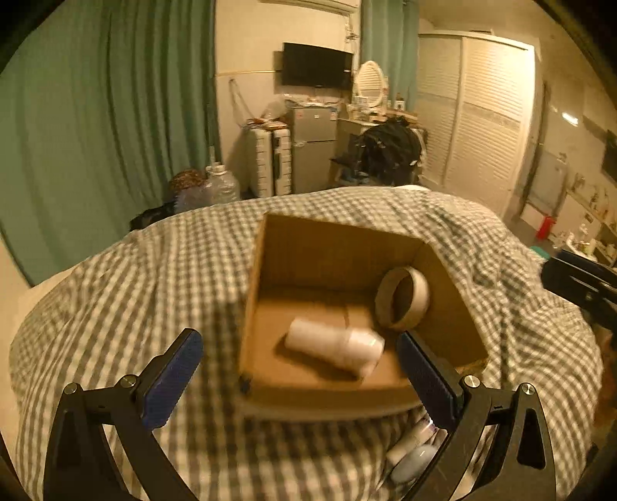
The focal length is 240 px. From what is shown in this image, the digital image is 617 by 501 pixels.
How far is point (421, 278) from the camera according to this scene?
281 mm

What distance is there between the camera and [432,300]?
0.883 feet

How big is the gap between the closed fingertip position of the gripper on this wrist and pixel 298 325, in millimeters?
137

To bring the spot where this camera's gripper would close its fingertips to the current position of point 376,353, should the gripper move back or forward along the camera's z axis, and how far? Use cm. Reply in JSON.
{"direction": "forward", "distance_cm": 10.3}

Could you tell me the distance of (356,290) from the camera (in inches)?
13.83

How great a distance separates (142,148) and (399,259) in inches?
87.07

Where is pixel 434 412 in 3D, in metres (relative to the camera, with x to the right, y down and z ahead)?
(0.050, 0.055, 0.065)

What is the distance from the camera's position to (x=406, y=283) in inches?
11.87

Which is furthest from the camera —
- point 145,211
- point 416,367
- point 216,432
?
point 145,211

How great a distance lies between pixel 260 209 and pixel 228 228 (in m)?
0.094

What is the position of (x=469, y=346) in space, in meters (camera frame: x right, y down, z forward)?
(0.177, 0.085, 0.189)

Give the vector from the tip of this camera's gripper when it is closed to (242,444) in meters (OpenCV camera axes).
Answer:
(-0.053, 0.133, 0.038)

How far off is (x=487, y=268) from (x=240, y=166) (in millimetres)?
2154

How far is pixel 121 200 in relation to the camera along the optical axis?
1.479 metres

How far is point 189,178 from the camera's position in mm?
1866

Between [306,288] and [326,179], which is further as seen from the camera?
[326,179]

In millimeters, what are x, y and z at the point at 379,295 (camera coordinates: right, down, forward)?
(115, 45, 328)

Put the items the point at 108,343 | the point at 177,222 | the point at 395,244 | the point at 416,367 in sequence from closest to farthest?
1. the point at 416,367
2. the point at 108,343
3. the point at 395,244
4. the point at 177,222

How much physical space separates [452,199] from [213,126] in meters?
1.963

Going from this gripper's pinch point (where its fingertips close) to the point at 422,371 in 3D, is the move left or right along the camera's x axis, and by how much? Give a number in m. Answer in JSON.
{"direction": "right", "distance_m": 0.050}

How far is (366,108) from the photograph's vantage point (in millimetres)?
1954

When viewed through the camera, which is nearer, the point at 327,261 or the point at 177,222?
the point at 327,261

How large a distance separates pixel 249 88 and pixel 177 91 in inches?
25.47

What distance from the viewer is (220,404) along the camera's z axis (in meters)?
0.202

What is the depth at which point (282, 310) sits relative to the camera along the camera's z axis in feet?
1.003

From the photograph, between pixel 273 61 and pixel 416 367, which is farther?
pixel 273 61

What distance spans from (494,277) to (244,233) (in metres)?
0.497
